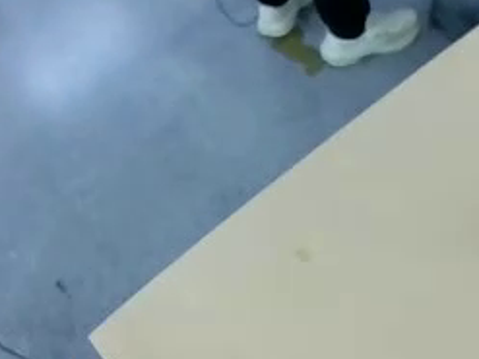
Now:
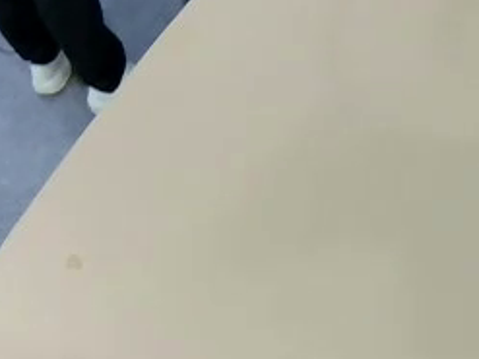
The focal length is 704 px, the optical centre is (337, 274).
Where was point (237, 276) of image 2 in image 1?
[467, 319]
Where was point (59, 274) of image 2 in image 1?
[285, 262]
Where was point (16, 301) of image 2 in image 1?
[232, 276]
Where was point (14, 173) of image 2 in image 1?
[219, 139]
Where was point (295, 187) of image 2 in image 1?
out of view
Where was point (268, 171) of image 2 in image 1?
out of view
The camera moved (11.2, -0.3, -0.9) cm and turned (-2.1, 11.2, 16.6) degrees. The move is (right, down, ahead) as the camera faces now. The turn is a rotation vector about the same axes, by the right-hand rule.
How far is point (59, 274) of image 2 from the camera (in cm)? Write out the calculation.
In image 1: (285, 262)
Lens distortion: too large to triangulate
Depth by eye ~ 80.1 cm
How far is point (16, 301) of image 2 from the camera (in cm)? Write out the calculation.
In image 1: (232, 276)
Lens distortion: too large to triangulate
Depth by eye ~ 79.2 cm
